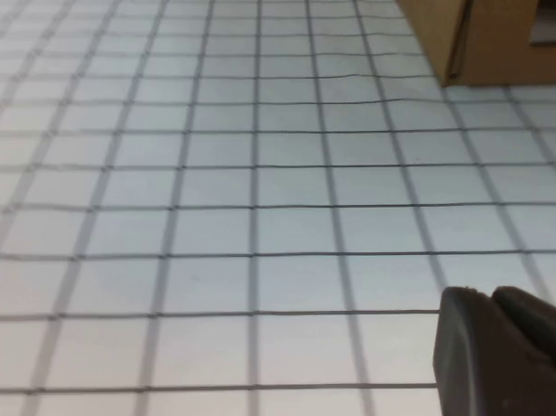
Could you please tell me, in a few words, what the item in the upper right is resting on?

On the white gridded surface

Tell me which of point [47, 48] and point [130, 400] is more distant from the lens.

point [47, 48]

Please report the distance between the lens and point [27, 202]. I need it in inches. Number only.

13.4

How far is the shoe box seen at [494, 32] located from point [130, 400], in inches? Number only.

13.4

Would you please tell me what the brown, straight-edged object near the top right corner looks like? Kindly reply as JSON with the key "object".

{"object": "box"}

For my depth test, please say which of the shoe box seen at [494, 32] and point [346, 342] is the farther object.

shoe box seen at [494, 32]

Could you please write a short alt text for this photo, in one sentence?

A brown box stands at the edge of a white surface marked with a grid of dark lines.

